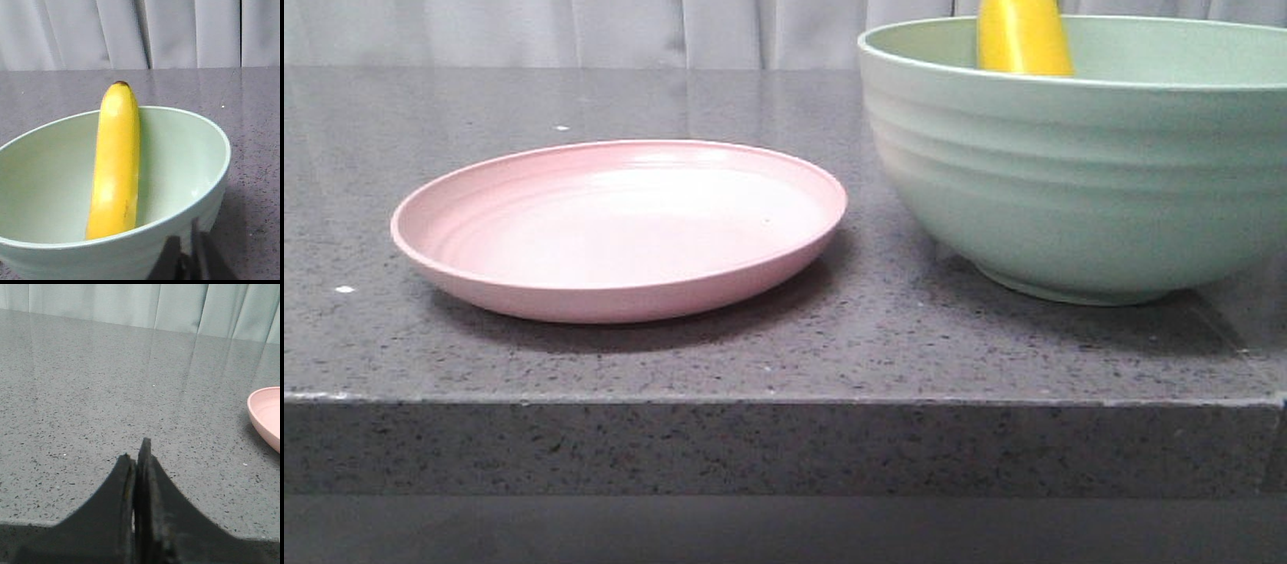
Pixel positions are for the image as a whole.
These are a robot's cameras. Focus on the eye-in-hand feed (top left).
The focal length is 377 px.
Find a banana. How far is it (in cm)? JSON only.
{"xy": [116, 165], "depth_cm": 32.2}
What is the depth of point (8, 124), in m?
0.628
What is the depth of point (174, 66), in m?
0.813
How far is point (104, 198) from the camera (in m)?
0.309
